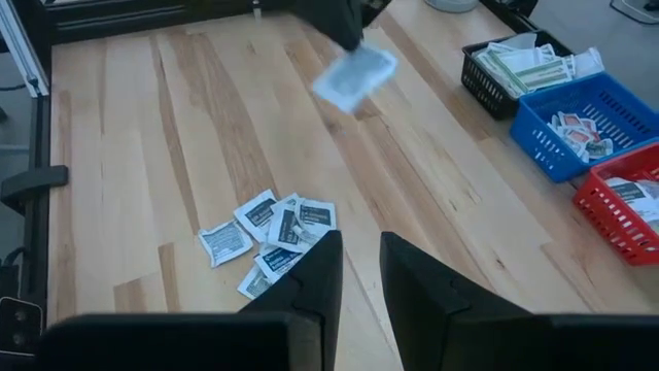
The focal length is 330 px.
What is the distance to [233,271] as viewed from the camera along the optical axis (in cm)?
32.4

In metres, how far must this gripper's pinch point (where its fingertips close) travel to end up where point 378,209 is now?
0.267

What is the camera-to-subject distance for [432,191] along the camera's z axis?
0.391 m

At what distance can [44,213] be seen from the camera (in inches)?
13.45

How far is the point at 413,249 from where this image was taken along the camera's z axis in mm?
90

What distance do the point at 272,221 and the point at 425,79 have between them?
1.057ft

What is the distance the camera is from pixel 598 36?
85.72 inches

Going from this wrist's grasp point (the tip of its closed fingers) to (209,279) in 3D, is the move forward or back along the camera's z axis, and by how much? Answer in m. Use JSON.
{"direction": "forward", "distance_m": 0.209}

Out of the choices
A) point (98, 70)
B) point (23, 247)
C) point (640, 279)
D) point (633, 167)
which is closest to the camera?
point (23, 247)

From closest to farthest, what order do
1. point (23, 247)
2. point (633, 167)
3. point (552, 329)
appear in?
point (552, 329)
point (23, 247)
point (633, 167)

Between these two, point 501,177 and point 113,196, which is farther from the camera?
point 501,177

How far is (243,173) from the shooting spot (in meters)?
0.387

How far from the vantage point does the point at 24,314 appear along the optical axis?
271mm

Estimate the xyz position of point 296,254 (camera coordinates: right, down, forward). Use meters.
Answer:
(-0.034, 0.066, 0.332)

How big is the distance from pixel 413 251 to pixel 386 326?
0.808 feet

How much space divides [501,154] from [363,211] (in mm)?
206

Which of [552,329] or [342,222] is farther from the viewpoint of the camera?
[342,222]

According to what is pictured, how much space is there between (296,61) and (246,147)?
0.178 m

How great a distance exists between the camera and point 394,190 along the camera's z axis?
0.388m

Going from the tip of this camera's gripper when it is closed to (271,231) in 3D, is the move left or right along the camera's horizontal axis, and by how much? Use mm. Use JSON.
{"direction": "left", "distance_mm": 69}

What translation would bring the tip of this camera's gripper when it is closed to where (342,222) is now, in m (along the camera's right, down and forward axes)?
(0.003, 0.019, 0.252)

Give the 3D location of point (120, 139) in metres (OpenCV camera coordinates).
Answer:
(-0.253, -0.058, 0.401)

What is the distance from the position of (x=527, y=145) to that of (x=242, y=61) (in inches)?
16.21

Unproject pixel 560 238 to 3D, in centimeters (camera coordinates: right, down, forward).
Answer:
(25.6, 5.7, 36.7)

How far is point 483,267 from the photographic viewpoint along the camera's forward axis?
0.344m

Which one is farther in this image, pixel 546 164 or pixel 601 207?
pixel 546 164

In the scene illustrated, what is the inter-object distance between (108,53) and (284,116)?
290 millimetres
